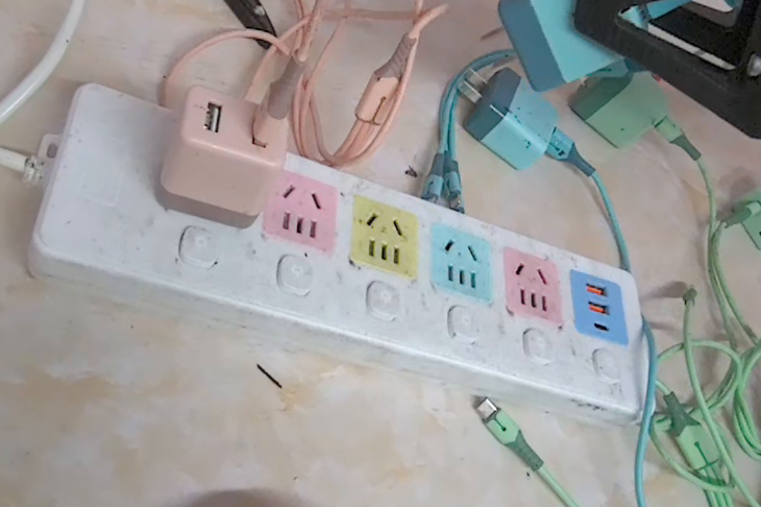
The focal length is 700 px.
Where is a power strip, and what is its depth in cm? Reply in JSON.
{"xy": [366, 275], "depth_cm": 31.0}
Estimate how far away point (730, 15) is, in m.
0.272
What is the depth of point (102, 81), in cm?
32.9
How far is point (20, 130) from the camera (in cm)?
30.1
